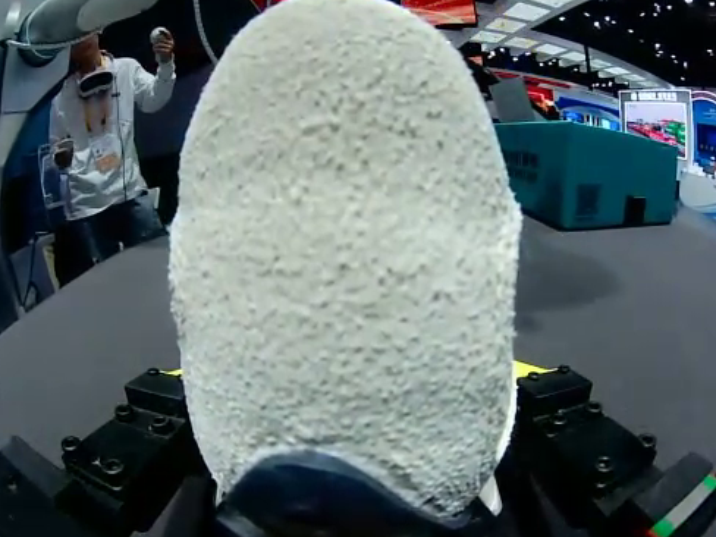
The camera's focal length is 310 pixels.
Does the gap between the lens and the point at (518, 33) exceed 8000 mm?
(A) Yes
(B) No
B
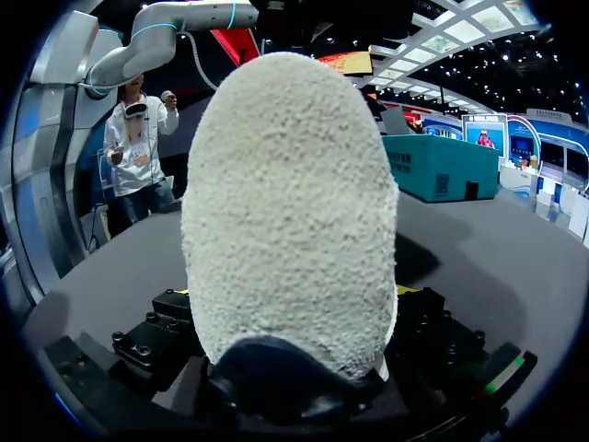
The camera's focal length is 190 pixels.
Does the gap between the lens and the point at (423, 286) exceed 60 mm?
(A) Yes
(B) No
A
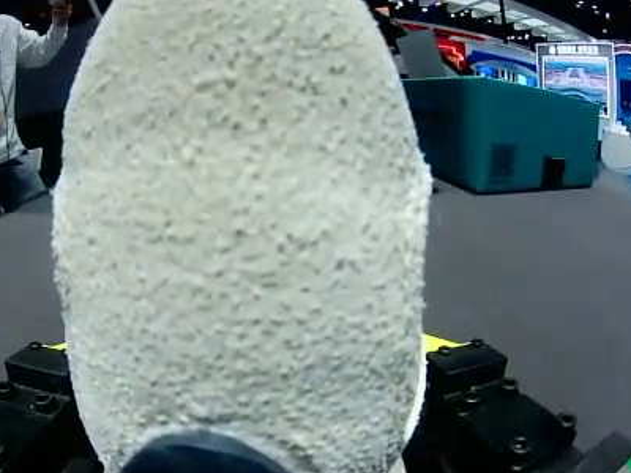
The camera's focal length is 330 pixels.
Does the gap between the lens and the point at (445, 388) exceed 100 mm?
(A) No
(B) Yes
A
